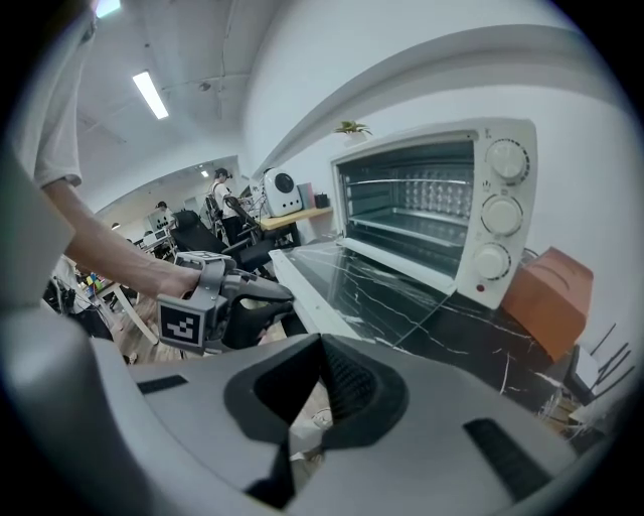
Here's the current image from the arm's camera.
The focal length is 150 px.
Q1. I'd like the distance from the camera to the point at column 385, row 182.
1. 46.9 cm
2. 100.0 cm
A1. 1

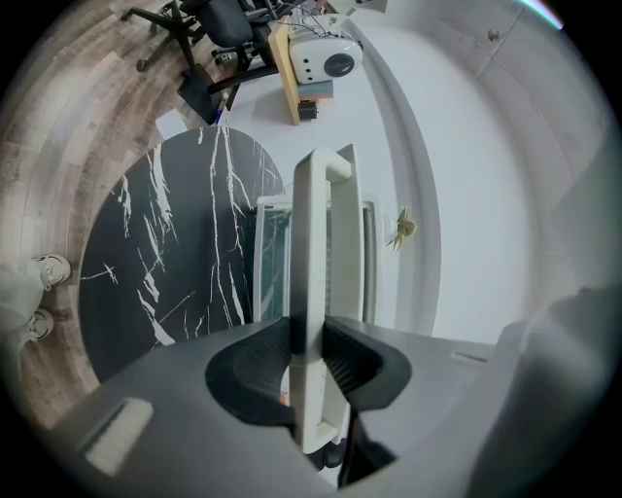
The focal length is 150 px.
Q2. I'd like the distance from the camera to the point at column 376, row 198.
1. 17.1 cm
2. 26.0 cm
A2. 2

